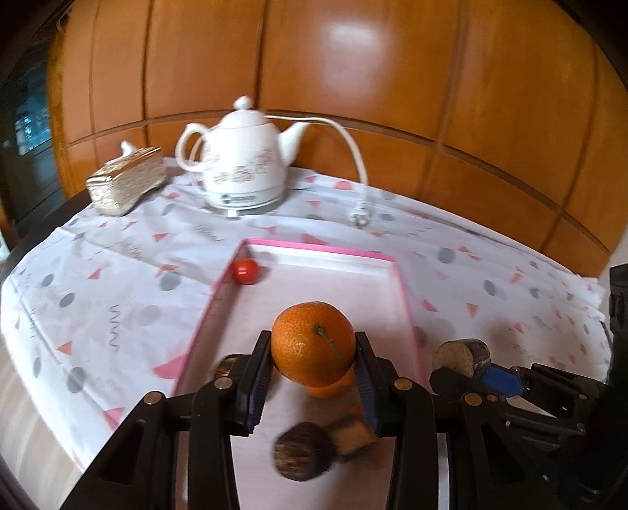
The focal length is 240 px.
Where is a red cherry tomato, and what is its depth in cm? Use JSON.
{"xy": [245, 268], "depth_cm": 25.4}
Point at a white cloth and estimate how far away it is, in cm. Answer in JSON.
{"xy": [112, 335], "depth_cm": 19.0}
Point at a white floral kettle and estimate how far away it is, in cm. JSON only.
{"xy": [247, 156], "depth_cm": 32.6}
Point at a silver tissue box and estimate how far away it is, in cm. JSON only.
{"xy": [116, 186], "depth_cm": 33.6}
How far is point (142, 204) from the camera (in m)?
0.404
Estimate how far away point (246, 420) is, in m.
0.066
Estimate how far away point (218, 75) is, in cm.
37.8
